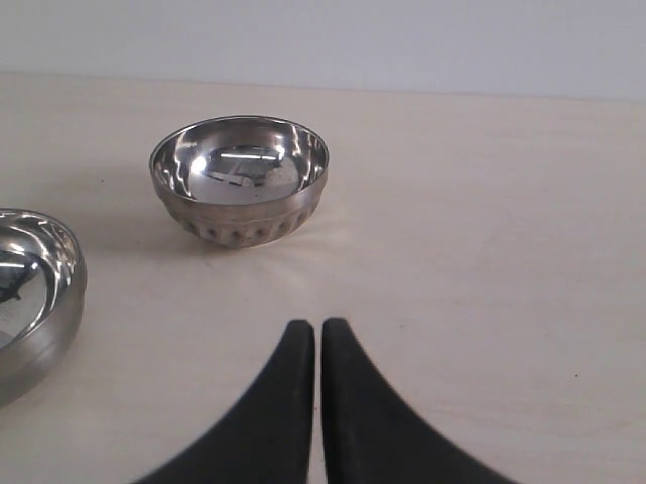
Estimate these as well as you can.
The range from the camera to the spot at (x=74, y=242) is 309 mm.
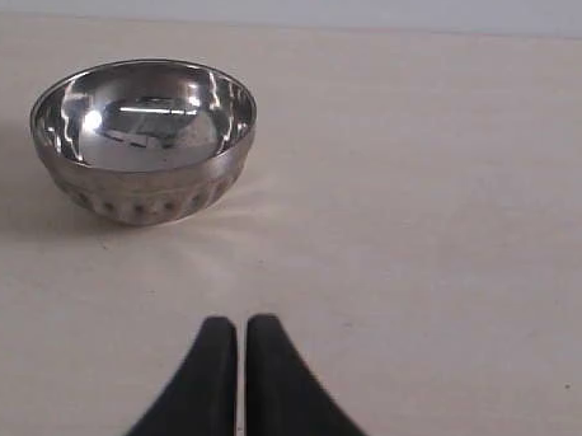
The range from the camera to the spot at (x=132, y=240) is 383 mm.
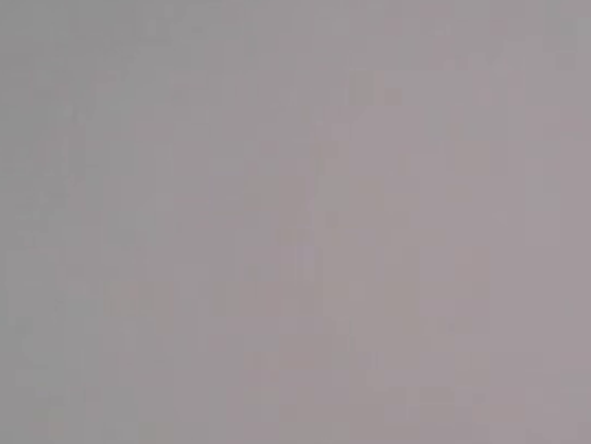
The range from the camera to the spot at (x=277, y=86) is 438 mm.
